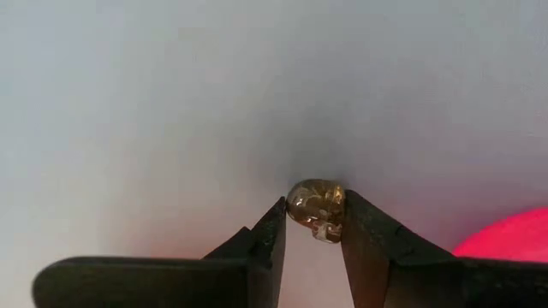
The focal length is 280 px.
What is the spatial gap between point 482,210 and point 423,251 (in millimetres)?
74

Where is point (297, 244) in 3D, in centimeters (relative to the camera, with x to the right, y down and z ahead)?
(1.0, 4.0, 12.6)

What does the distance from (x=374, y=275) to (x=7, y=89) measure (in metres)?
0.149

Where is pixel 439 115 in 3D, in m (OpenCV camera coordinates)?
(0.060, -0.015, 0.101)

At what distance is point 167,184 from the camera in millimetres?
120

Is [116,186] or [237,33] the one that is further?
[116,186]

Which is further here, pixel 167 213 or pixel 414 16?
pixel 167 213

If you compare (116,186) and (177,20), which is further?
(116,186)

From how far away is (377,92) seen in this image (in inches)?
3.93

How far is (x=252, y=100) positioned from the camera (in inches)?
4.10

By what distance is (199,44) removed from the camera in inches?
3.87

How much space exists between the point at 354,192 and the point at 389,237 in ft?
0.118

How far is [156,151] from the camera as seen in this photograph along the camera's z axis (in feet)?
0.377

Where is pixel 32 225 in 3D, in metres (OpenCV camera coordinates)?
(-0.119, 0.034, 0.134)

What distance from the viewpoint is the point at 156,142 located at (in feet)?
0.371

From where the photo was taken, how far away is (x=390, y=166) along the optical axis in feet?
0.359

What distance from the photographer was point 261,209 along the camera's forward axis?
12.1 centimetres

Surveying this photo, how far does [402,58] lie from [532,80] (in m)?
0.045

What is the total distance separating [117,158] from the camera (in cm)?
11.7

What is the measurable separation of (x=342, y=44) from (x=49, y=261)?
0.174 m

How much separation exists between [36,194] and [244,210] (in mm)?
97
